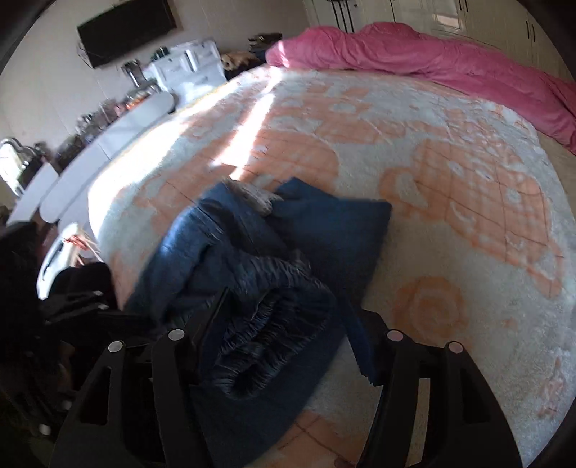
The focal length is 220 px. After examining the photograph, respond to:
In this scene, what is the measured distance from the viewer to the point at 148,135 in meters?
0.611

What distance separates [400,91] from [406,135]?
24.0 cm

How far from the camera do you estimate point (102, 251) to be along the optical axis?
0.987ft

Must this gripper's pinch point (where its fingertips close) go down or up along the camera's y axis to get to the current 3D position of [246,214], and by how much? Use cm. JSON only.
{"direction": "up", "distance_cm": 5.4}

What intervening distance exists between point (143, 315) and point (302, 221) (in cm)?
14.8

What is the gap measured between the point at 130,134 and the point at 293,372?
5.151 ft

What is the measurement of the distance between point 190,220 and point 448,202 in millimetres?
248

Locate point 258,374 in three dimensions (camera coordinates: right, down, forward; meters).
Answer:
(-0.016, 0.083, 0.112)

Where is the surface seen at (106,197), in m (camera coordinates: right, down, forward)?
(-0.457, -0.098, 0.417)

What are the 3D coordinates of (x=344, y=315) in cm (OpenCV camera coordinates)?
(2.9, 3.9, 10.2)

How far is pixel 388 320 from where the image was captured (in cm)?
13.4

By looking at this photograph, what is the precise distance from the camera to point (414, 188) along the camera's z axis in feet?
0.662

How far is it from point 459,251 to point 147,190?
1.508 ft

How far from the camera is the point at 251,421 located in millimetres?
107

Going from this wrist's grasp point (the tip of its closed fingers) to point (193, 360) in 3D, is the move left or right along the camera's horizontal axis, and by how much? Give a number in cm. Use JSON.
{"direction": "left", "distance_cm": 3.3}

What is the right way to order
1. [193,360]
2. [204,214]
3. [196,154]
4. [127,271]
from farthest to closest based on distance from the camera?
[196,154] > [127,271] > [204,214] > [193,360]

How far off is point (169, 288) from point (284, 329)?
0.090 m

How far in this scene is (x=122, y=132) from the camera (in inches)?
39.44

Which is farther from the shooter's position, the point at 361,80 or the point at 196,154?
the point at 361,80

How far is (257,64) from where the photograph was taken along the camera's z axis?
151.0 cm

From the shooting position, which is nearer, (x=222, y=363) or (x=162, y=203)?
(x=222, y=363)

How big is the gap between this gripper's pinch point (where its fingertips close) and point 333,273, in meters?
0.035

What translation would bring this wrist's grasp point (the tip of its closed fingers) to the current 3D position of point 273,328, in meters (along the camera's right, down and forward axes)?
(-0.008, 0.016, -0.011)

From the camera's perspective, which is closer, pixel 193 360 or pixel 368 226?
pixel 193 360

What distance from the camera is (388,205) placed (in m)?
0.162

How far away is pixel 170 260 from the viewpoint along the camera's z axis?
158 mm

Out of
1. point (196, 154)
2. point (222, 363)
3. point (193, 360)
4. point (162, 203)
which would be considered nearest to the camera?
point (193, 360)
